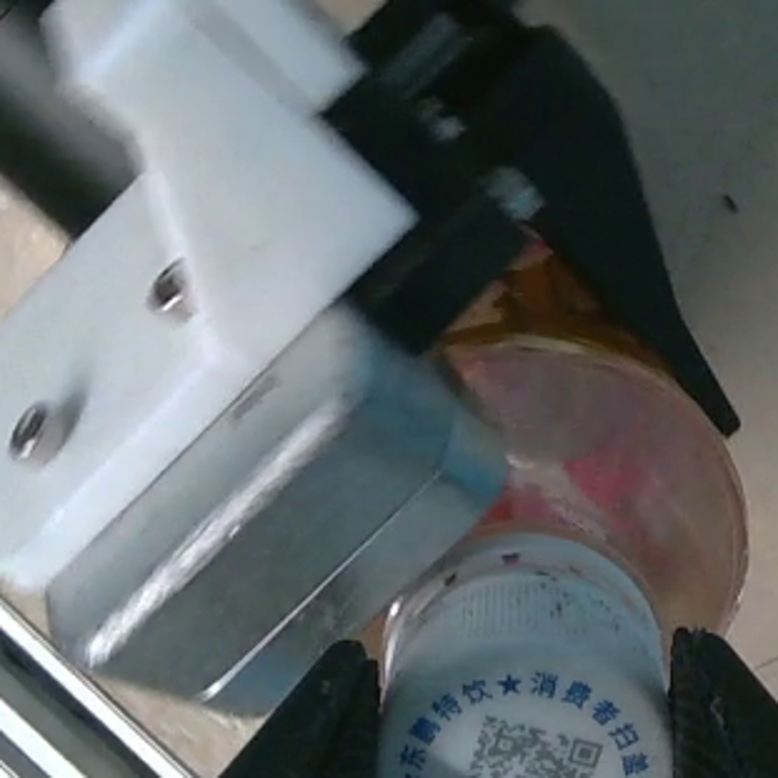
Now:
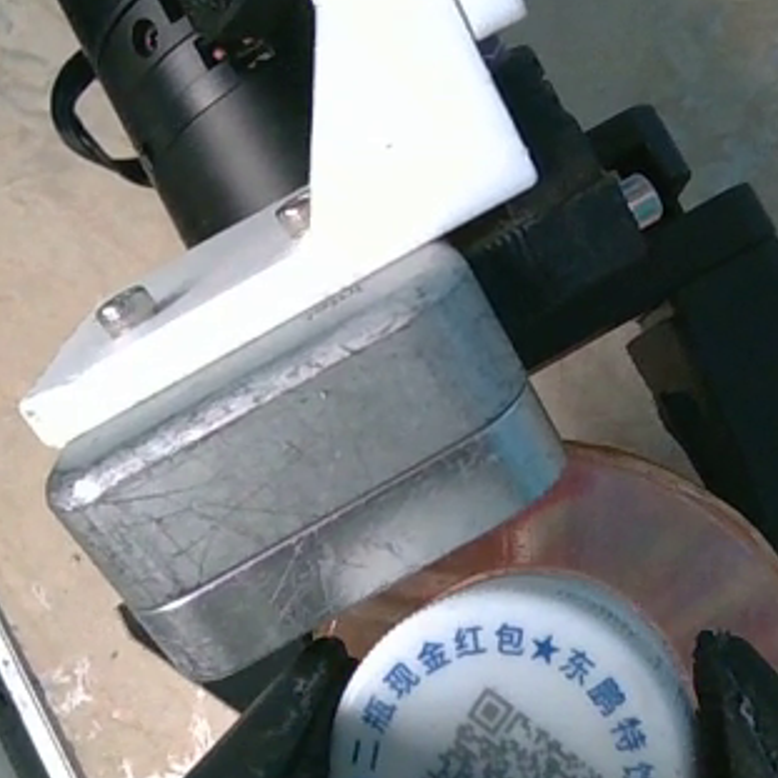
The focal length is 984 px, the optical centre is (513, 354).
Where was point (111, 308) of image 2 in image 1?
moved
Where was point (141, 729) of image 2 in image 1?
hidden
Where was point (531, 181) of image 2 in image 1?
moved
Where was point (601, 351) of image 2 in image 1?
hidden
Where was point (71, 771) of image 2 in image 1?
out of view
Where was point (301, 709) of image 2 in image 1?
on the gripper
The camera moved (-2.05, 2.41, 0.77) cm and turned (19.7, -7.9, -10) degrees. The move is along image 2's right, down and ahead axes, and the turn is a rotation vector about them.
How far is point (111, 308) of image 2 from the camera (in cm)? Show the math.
Same point in image 1: it moved, so can't triangulate
Estimated depth ≈ 9.3 cm
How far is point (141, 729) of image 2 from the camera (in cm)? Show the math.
Same point in image 1: hidden, so can't triangulate
Estimated depth ≈ 28.5 cm
